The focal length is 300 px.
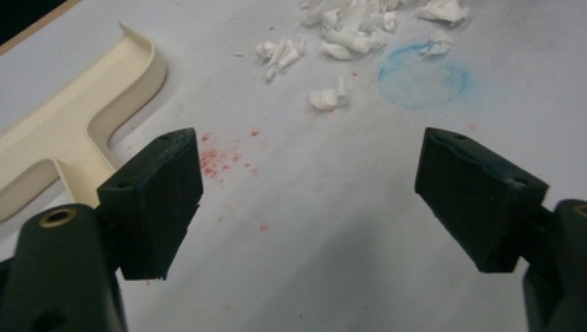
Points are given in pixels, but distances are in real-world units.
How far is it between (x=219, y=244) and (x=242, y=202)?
0.075ft

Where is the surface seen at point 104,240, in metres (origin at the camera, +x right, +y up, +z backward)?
(-0.041, -0.016, -0.065)

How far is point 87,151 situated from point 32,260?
172 mm

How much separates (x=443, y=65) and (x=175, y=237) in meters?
0.159

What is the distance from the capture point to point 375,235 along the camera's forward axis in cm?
12.7

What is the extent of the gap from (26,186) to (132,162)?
15.8 centimetres

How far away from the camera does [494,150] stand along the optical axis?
0.132 m

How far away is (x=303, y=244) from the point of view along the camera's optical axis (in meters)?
0.133

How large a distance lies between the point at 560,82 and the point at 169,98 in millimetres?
224

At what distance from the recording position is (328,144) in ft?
0.512

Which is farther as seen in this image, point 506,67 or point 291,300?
point 506,67

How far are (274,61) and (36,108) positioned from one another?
8.06 inches

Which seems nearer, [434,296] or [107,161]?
[434,296]

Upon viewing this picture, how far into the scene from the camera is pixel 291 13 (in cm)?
22.5

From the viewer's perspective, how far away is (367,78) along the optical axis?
172mm

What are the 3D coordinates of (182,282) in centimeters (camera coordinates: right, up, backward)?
(-5.1, -5.4, -13.8)

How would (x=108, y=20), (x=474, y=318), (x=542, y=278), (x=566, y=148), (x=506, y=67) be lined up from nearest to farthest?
(x=542, y=278)
(x=474, y=318)
(x=566, y=148)
(x=506, y=67)
(x=108, y=20)

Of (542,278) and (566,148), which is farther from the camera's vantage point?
(566,148)

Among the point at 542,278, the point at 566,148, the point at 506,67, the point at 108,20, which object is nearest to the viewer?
the point at 542,278

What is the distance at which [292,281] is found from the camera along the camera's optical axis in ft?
0.413

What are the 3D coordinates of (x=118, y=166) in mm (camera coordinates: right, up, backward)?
(-99, -1, -170)

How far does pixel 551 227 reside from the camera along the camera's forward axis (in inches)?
2.59

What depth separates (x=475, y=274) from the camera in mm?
111
